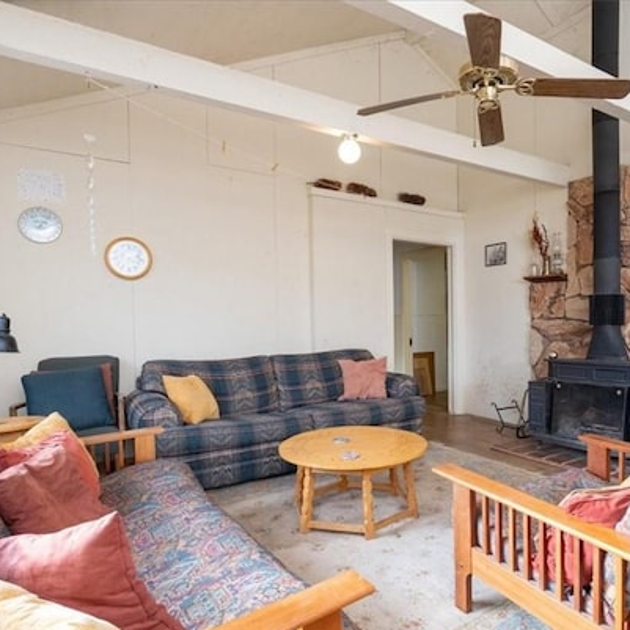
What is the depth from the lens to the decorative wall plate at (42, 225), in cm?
348.6
